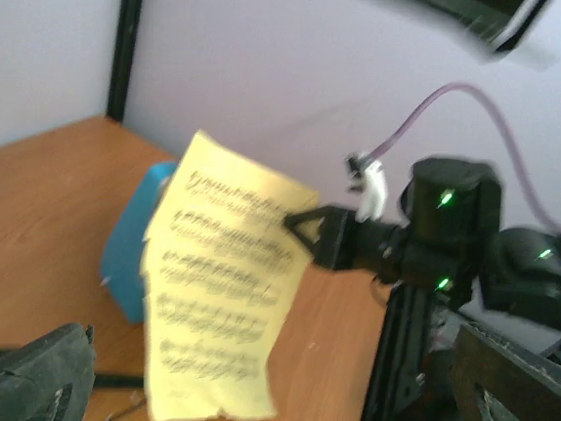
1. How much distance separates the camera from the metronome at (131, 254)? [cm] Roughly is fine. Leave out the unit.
46
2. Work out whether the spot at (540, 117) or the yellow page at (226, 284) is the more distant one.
spot at (540, 117)
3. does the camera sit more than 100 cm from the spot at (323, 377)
nope
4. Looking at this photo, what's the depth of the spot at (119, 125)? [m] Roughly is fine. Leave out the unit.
0.80
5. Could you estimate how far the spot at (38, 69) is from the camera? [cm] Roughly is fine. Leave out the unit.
62
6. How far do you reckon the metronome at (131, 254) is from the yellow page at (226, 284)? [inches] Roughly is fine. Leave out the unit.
5
